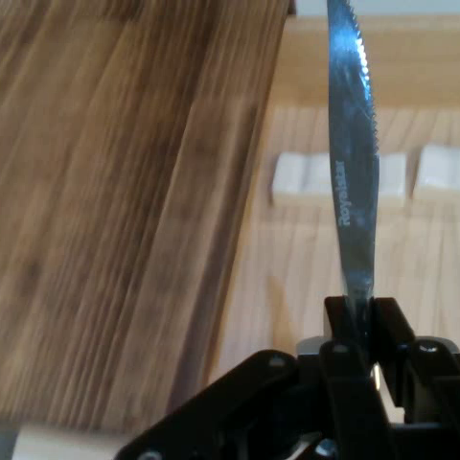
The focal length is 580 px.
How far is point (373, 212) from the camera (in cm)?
17.6
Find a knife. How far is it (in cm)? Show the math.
Pixel: (355, 157)
Edge pixels: (331, 178), (378, 175)
Span in pixels = √((378 - 331)² + (178 - 175)²) = 47 px
True span ≈ 1.4 cm
Depth = focal length · true span / span in pixels = 580 · 1.4 / 47 = 17.3 cm
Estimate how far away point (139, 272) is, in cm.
34.9
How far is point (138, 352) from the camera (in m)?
0.325
